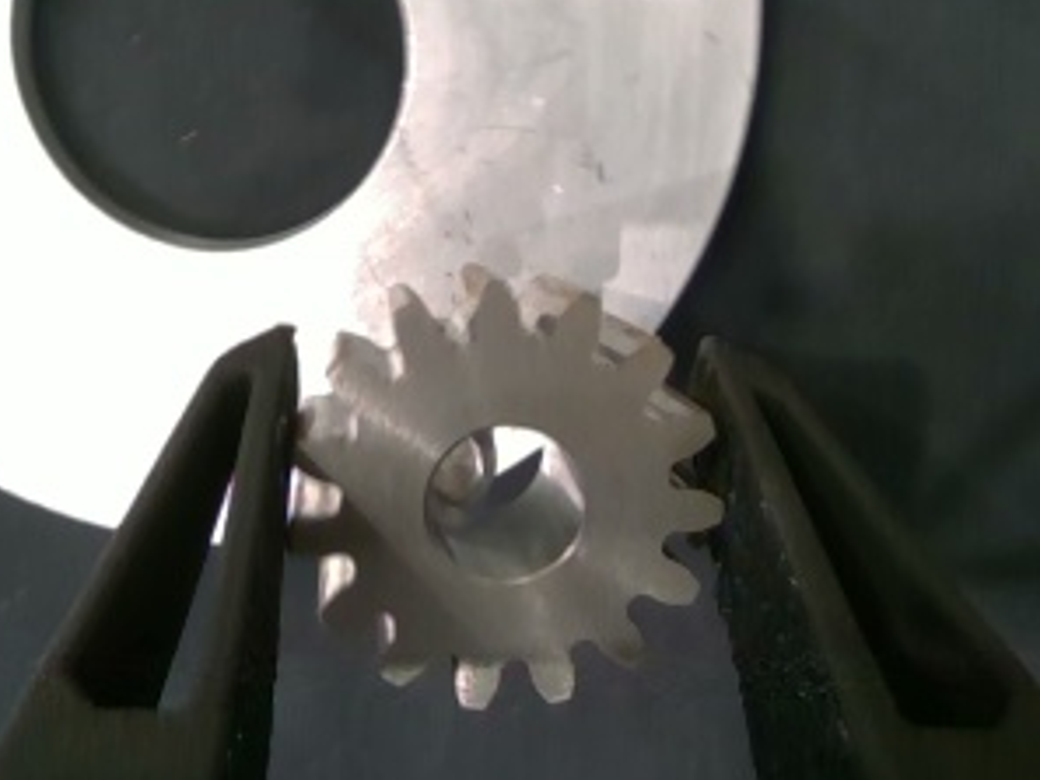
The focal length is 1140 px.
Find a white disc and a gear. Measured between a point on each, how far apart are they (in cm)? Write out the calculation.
White disc: at (26, 323), depth ≈ 15.7 cm
Gear: at (432, 470), depth ≈ 10.7 cm
Difference in the image plane ≈ 5.7 cm
Depth difference = 15.7 − 10.7 = 5.0 cm
Distance = √(difference in the image plane² + depth difference²) = √(5.7² + 5.0²) = 7.6 cm
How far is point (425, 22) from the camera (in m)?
0.142
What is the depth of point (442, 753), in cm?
18.8
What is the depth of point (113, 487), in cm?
16.4
